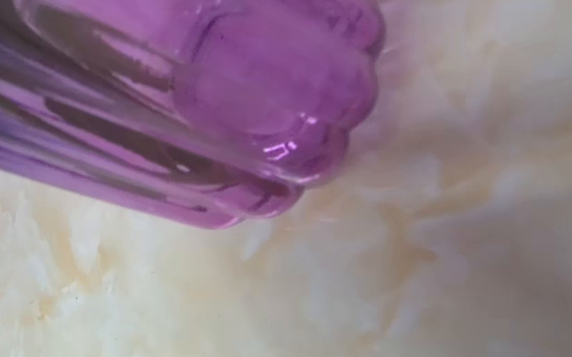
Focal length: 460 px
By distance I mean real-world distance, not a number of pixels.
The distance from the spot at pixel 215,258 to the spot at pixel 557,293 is 10 centimeters.
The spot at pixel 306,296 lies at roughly 16 centimeters from the camera.
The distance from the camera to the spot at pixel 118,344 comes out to 20 centimeters.
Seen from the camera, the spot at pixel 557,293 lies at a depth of 13 centimeters.
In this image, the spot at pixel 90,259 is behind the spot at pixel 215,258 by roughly 3 centimeters.
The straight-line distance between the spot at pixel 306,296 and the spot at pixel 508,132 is 7 centimeters.
